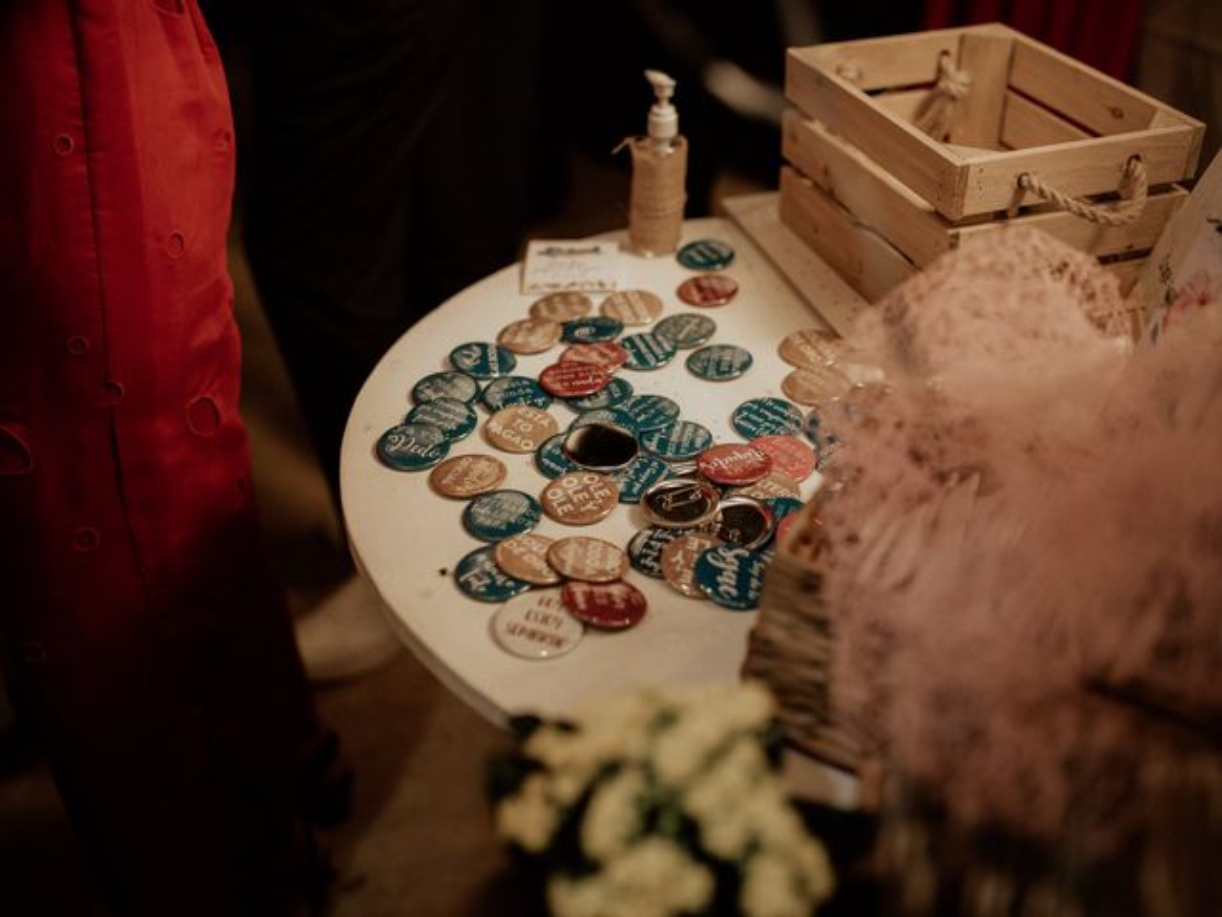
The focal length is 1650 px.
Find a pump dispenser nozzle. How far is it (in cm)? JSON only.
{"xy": [663, 109], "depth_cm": 126.2}
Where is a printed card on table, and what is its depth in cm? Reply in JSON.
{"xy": [569, 266], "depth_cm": 131.3}
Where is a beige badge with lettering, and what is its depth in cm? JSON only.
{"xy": [589, 558], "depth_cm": 102.8}
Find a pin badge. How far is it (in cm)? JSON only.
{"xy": [537, 625], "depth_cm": 98.5}
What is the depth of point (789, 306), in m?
1.266
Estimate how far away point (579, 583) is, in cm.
100.9
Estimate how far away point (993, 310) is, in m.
0.958
